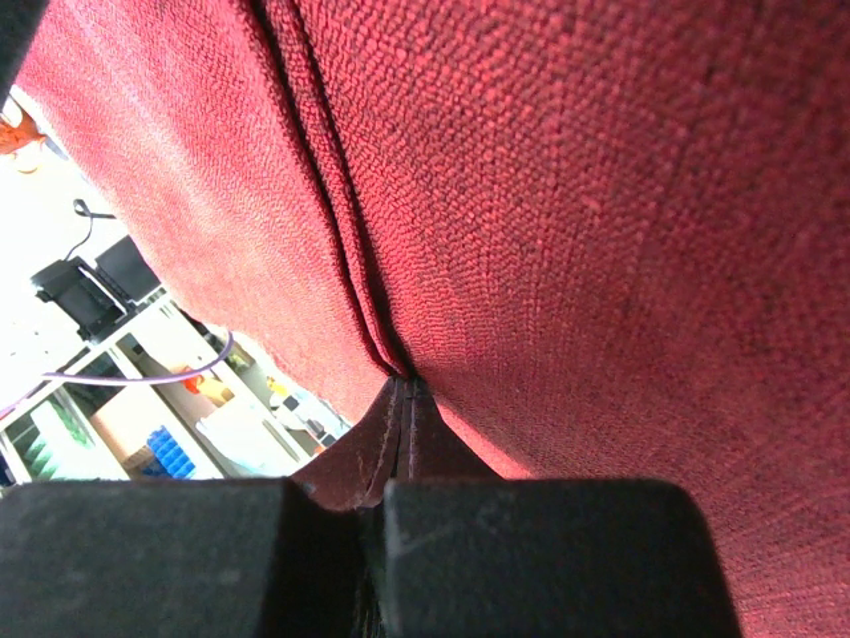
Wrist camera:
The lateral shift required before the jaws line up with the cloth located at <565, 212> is 19 millimeters right.
